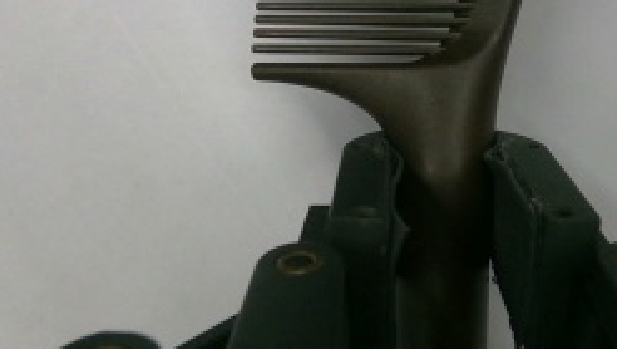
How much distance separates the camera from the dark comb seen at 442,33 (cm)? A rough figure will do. 8 cm
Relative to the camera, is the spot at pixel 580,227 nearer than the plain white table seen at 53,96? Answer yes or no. Yes
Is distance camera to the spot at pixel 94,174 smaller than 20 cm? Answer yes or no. Yes
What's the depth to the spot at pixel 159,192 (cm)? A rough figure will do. 14 cm
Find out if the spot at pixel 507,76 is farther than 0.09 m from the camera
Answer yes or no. Yes
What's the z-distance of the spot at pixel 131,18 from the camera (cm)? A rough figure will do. 14 cm
